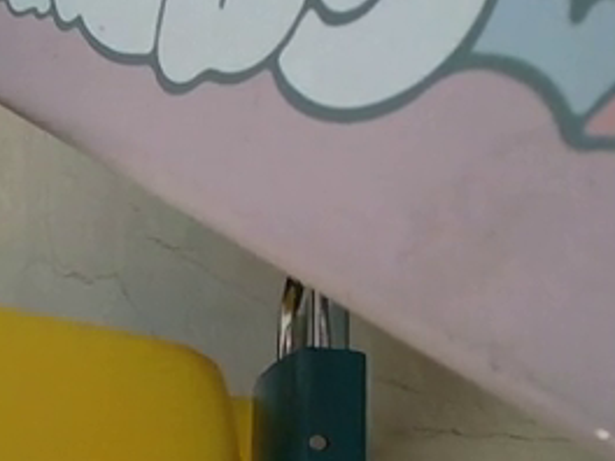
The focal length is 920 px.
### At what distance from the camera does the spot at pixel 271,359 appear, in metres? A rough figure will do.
0.18 metres.

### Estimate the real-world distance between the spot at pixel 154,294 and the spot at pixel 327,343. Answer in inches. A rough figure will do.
5 inches.

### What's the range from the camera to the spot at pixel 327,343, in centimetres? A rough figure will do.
10 centimetres.

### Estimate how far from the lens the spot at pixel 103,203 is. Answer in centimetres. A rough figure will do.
24 centimetres.

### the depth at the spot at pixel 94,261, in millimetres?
240 millimetres.

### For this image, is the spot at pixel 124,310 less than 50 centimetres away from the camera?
Yes.

